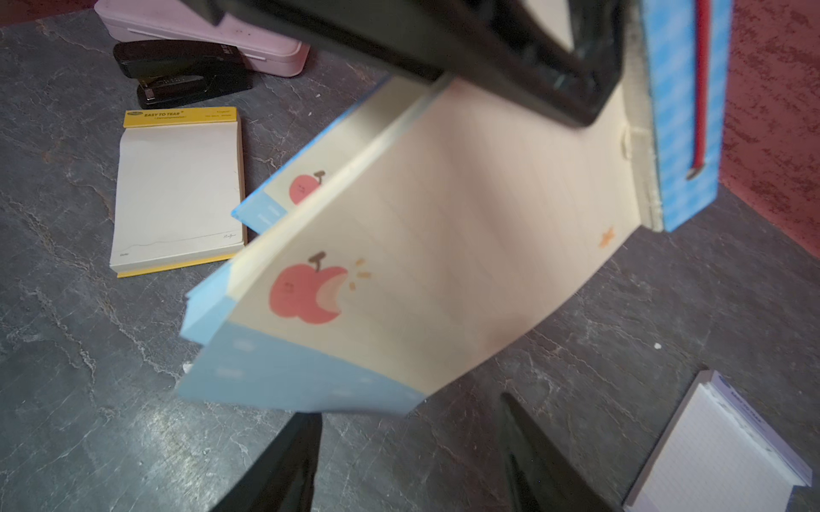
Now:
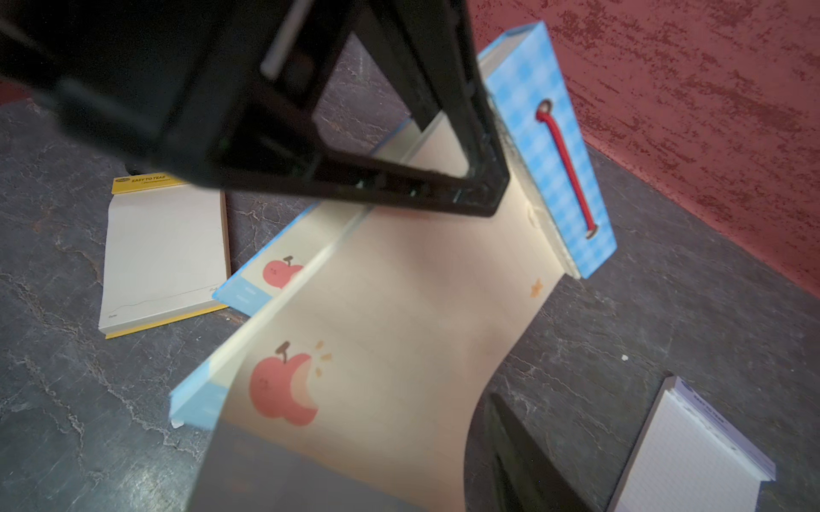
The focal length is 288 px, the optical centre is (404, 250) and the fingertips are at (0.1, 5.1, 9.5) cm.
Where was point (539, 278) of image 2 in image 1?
[613, 225]
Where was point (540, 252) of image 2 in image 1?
[621, 193]
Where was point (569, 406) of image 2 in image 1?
[594, 390]
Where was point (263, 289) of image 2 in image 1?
[288, 209]
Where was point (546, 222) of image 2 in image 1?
[644, 151]
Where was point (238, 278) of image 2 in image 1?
[261, 194]
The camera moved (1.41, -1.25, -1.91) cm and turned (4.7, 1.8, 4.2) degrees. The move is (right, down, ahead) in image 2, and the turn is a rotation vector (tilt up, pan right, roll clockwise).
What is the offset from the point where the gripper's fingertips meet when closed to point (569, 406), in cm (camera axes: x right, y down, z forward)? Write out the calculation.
Match in image 1: (594, 390)
Lens distortion: small
Corrected for the turn = (594, 390) rotated by (-4.7, -1.8, -4.2) degrees = (600, 403)
Shift in x = 600 - 569 = 31 px
Pixels from centre = 600 - 404 = 196 px
Depth = (focal length * move right - pixels from centre * move ahead) / shift = (288 * 1.41 - 196 * (-1.91)) / 31 = (406.08 - (-374.36)) / 31 = 780.44 / 31 = 25.2 cm
Right of the camera ~ 14.5 cm
Down from the camera ~ 12.8 cm
Offset = (right, down, depth) - fingertips = (14.5, 12.8, 25.2) - (0.1, 5.1, 9.5) = (14.4, 7.7, 15.7) cm
Would closing now pinch that exact spot? no
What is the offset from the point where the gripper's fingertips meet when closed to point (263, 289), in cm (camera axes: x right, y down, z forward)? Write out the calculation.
Match in image 1: (288, 209)
Lens distortion: small, but non-square pixels can throw off triangulation
Depth by eye ~ 11.7 cm
Right of the camera = (x - centre x) * depth / focal length = (263 - 404) * 11.7 / 288 = -5.7 cm
Down from the camera = (y - centre y) * depth / focal length = (289 - 250) * 11.7 / 288 = 1.6 cm
Offset = (right, down, depth) - fingertips = (-5.7, 1.6, 11.7) - (0.1, 5.1, 9.5) = (-5.8, -3.5, 2.2) cm
Would closing now pinch that exact spot? no
